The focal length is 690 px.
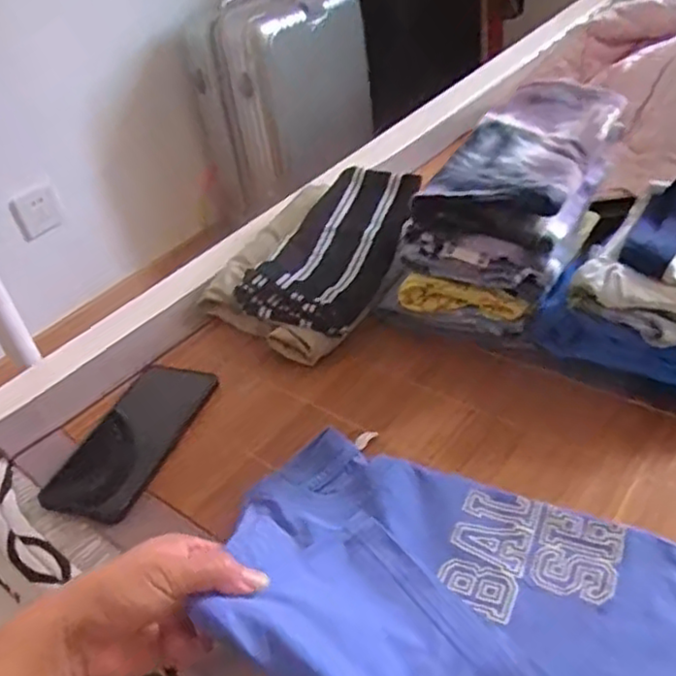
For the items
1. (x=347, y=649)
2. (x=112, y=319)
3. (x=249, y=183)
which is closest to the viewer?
(x=347, y=649)

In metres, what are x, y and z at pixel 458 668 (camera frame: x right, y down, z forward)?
(0.069, 0.190, 0.398)

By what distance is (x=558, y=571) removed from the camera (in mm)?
445

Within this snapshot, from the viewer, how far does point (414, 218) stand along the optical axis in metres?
0.566

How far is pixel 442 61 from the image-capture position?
1706 millimetres

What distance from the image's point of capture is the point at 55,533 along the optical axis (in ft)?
1.722

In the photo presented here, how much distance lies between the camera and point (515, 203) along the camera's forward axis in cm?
51.8

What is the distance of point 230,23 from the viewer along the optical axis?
135.0 cm

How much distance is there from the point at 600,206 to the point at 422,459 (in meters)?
0.381

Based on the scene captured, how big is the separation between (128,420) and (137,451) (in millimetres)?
39

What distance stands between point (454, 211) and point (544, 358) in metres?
0.164

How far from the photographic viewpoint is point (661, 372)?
0.543 m

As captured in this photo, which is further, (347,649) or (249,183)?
(249,183)

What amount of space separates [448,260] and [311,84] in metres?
1.019

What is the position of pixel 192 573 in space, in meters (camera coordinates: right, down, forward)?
(-0.080, 0.130, 0.383)

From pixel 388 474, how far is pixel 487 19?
1.445m

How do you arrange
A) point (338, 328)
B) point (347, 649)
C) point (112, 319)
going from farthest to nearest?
point (112, 319), point (338, 328), point (347, 649)

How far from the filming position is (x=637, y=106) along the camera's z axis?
811 mm

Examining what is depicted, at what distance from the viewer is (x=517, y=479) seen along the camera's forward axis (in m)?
0.517

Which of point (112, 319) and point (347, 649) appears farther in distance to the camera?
point (112, 319)

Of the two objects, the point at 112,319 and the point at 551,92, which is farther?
the point at 112,319

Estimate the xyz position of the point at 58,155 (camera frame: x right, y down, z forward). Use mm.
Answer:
(-562, -367, 1383)

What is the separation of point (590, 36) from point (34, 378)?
0.839 m
